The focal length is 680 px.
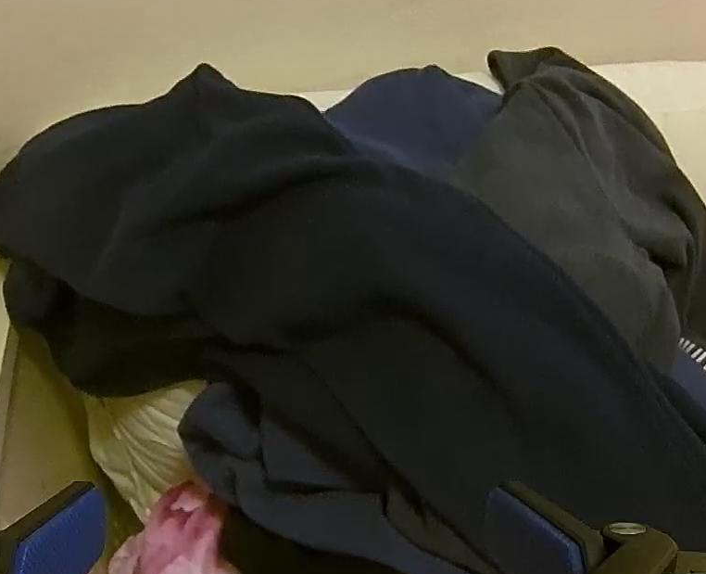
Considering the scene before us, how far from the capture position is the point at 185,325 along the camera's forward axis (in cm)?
53.6

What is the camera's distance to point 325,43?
2.233ft

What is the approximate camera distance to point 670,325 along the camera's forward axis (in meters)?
0.475

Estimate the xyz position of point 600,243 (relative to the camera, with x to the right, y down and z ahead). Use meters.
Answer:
(0.179, -0.032, 0.472)

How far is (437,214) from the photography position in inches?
17.27

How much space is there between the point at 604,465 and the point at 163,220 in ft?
1.176

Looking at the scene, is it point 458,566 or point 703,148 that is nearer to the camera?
point 458,566

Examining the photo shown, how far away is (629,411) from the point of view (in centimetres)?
42.4

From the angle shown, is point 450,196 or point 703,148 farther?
point 703,148

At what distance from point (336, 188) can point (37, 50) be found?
1.236 ft

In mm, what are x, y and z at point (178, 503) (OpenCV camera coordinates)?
(-172, 216, 647)

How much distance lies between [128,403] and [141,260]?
215 millimetres

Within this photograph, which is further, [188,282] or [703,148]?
[703,148]

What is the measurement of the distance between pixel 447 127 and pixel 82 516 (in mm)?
469

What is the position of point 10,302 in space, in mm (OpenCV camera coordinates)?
(-345, 14, 634)

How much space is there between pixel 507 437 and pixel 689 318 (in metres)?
0.303

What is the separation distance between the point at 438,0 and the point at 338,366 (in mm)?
429

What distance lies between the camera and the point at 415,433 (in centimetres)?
45.9

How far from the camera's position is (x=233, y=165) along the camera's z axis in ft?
1.557

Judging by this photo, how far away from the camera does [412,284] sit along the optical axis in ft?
1.453

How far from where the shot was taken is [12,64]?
0.604 m
